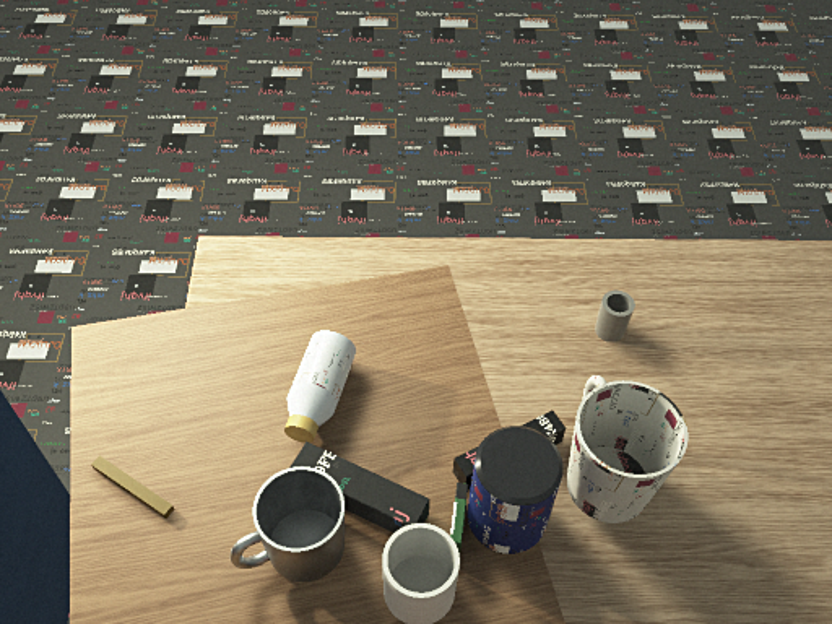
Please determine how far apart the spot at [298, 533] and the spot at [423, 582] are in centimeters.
12
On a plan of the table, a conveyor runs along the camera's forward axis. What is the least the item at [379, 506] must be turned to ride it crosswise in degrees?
26
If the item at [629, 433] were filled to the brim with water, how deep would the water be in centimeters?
10
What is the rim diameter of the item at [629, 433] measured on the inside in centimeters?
9
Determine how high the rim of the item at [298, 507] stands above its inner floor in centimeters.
7
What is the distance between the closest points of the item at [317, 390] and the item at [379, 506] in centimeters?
1
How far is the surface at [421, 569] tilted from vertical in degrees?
90
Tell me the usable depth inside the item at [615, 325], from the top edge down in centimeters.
4
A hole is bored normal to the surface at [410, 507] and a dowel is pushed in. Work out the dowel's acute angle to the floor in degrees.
90
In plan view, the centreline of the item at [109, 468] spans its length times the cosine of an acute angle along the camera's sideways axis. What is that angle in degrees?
33
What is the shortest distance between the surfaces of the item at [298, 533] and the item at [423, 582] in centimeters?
4
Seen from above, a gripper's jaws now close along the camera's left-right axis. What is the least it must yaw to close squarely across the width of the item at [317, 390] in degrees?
13
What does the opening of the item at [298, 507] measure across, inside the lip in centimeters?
7
